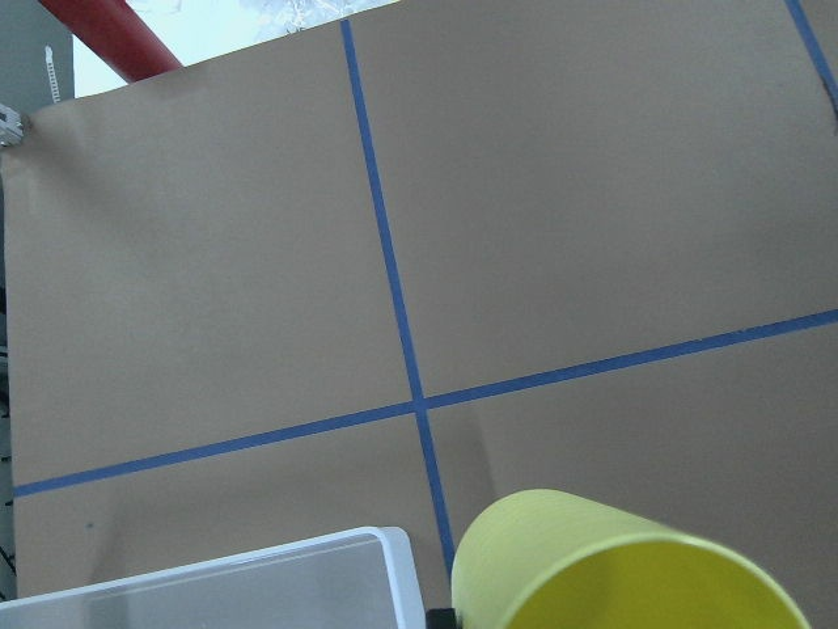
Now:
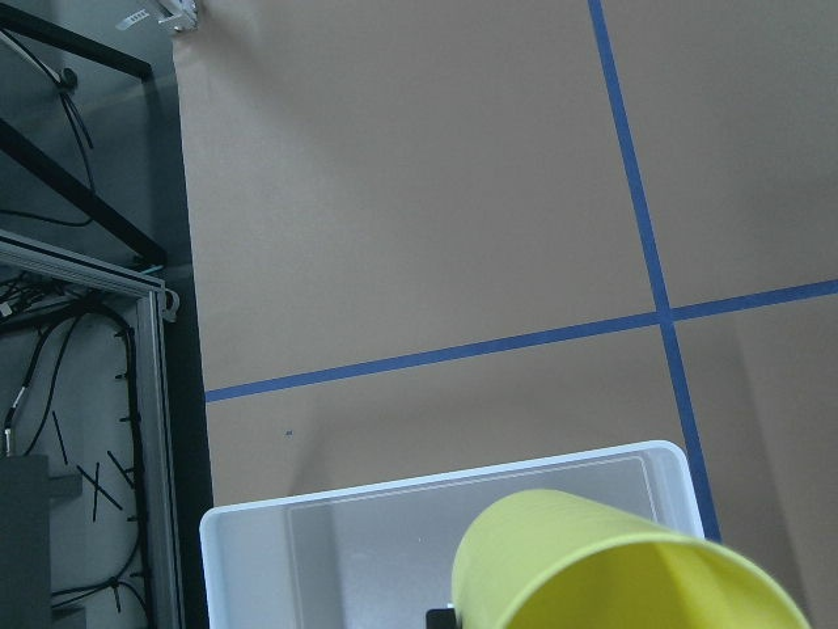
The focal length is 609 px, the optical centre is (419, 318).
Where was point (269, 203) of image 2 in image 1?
[81, 305]
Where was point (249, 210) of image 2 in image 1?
[63, 311]
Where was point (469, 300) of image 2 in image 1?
[255, 394]
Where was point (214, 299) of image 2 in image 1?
[26, 397]
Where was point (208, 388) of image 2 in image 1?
[18, 483]
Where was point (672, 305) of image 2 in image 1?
[425, 395]
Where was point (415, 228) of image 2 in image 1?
[210, 327]
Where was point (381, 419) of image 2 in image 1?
[174, 509]
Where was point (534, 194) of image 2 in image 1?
[314, 296]
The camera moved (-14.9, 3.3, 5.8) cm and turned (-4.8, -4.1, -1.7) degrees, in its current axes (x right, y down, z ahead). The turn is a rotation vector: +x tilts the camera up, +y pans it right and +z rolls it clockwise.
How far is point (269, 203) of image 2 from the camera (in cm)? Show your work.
Same point in image 1: (81, 305)
Lens distortion: small
With the camera's turn undone = (81, 305) rotated by (4.8, 4.1, 1.7) degrees = (135, 246)
Disparity in x = 135 - 269 = -134 px
Pixels from centre = 135 - 419 = -284 px
Depth = (focal length * move right - pixels from centre * move ahead) / disparity = (609 * (-14.9) - (-284) * 5.8) / (-134) = (-9074.1 - (-1647.2)) / (-134) = -7426.9 / (-134) = 55.4 cm
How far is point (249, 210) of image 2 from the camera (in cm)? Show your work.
Same point in image 1: (63, 311)
Lens distortion: small
With the camera's turn undone = (63, 311) rotated by (4.8, 4.1, 1.7) degrees = (119, 251)
Disparity in x = 119 - 249 = -130 px
Pixels from centre = 119 - 419 = -300 px
Depth = (focal length * move right - pixels from centre * move ahead) / disparity = (609 * (-14.9) - (-300) * 5.8) / (-130) = (-9074.1 - (-1740)) / (-130) = -7334.1 / (-130) = 56.4 cm
